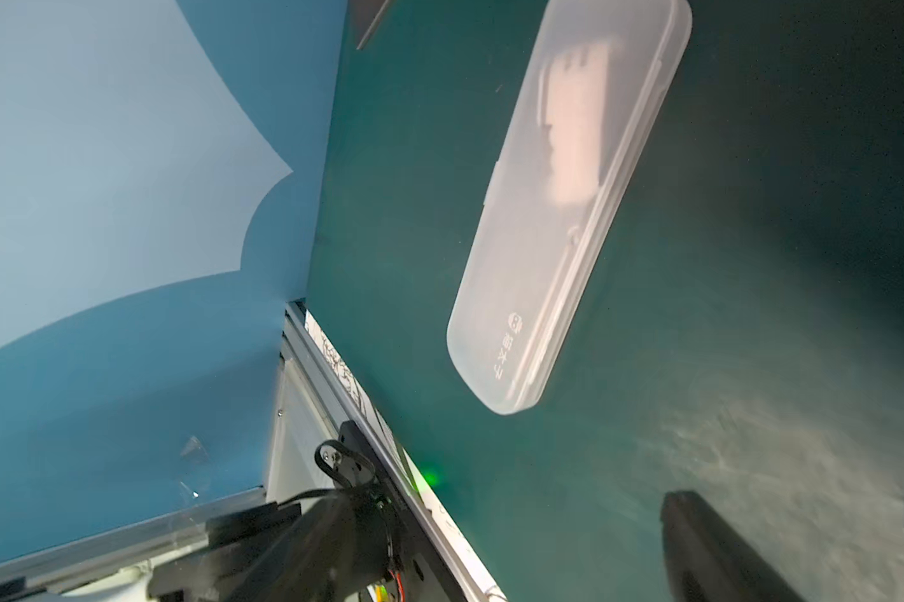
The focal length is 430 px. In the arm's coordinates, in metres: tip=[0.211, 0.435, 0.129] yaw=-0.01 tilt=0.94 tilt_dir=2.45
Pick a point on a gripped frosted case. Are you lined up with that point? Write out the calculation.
Gripped frosted case: pixel (616, 21)
Going straight down, the gripper lands at: (711, 434)
Gap right in the image ~ -0.028 m
Gap up in the image ~ 0.162 m
Image right, in the arm's axes = (cos(yaw), sin(yaw)) = (cos(-0.01), sin(-0.01)) = (1.000, -0.010)
Image up, in the arm's axes = (-sin(yaw), cos(yaw)) = (0.010, 1.000)
Move = gap right * image right + gap up * image up = -0.028 * (1.000, -0.010) + 0.162 * (0.010, 1.000) = (-0.026, 0.162) m
New position = tip + move = (0.211, 0.435) + (-0.026, 0.162) = (0.185, 0.597) m
Distance to move = sqrt((-0.026)**2 + 0.162**2) = 0.164 m
Lined up (within 0.02 m)? 0.164 >= 0.02, so no
